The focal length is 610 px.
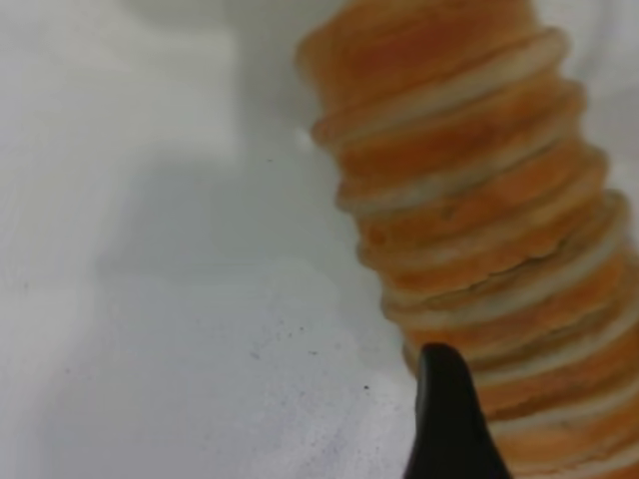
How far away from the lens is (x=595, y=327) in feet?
0.400

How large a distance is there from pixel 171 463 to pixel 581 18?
0.150 metres

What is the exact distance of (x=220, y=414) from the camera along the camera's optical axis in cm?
15.5

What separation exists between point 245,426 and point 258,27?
0.097 metres

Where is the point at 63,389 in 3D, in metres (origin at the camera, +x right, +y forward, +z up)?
(-0.063, 0.147, -0.034)

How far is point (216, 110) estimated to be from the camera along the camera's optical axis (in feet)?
0.458

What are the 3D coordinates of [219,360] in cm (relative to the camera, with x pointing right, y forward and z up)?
(-2.7, 15.2, -2.8)

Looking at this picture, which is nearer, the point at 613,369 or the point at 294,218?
the point at 613,369

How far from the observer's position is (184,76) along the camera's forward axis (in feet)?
0.450

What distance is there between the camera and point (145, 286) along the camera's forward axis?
14.5 cm

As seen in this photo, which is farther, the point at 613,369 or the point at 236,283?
the point at 236,283

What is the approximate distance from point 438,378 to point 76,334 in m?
0.087

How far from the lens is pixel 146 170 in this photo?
0.140 metres

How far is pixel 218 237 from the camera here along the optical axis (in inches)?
5.74

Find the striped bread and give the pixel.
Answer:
[478,230]

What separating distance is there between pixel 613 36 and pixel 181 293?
12.3 cm

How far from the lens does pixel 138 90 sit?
5.36 inches
